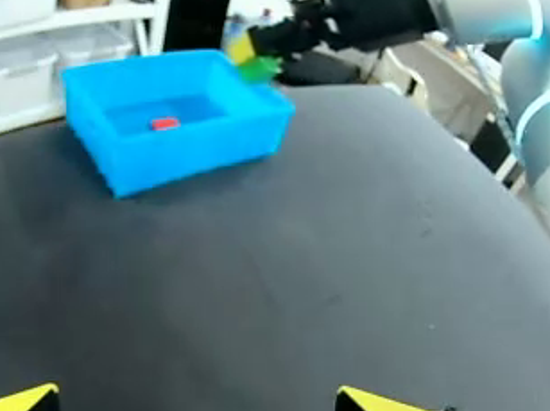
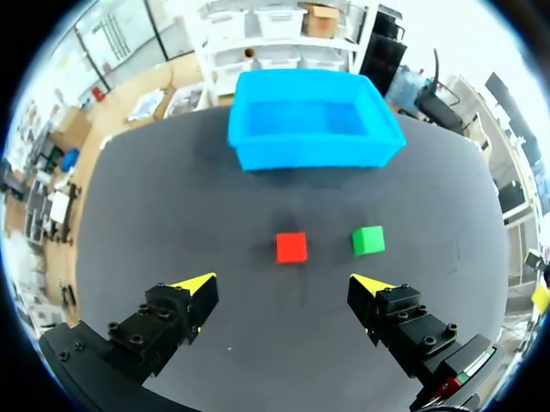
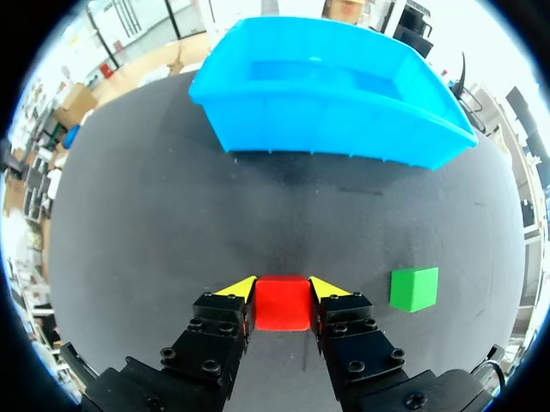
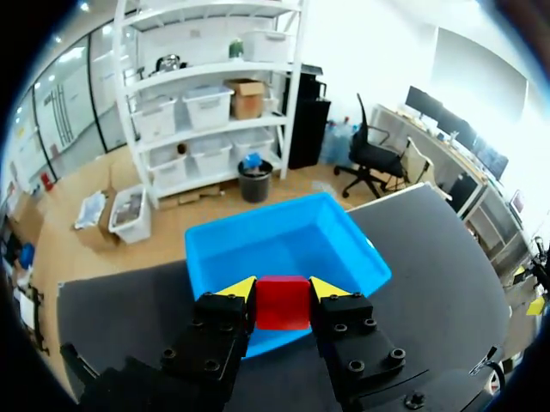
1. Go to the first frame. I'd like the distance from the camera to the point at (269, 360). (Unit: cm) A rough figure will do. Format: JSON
{"answer_cm": 28}
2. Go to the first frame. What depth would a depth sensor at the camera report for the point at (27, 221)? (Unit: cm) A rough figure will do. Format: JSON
{"answer_cm": 29}
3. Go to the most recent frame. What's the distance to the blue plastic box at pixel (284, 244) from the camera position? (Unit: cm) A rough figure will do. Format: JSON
{"answer_cm": 30}
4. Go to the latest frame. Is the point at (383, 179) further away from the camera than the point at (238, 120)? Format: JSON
{"answer": true}
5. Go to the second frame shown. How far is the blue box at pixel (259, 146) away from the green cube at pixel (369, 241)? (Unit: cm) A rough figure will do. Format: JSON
{"answer_cm": 17}
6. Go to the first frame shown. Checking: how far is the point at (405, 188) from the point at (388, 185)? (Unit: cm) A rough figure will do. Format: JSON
{"answer_cm": 4}
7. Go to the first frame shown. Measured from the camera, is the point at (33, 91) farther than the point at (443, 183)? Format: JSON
{"answer": true}
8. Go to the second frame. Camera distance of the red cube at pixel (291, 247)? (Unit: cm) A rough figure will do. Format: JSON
{"answer_cm": 19}
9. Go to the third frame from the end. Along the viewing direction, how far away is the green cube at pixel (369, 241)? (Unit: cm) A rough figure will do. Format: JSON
{"answer_cm": 19}
